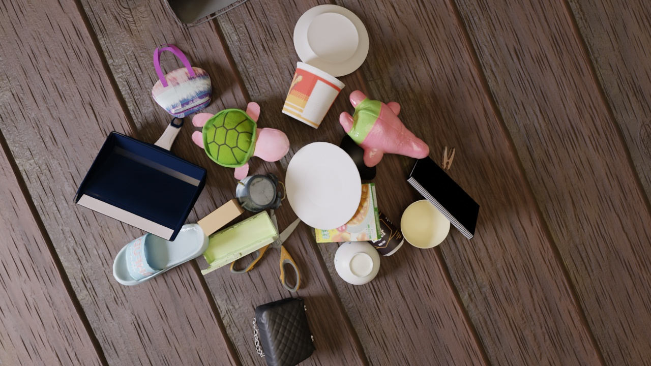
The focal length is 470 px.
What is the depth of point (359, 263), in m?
1.112
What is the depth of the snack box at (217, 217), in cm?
108.1
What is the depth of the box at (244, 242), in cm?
109.6
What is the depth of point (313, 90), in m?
1.050
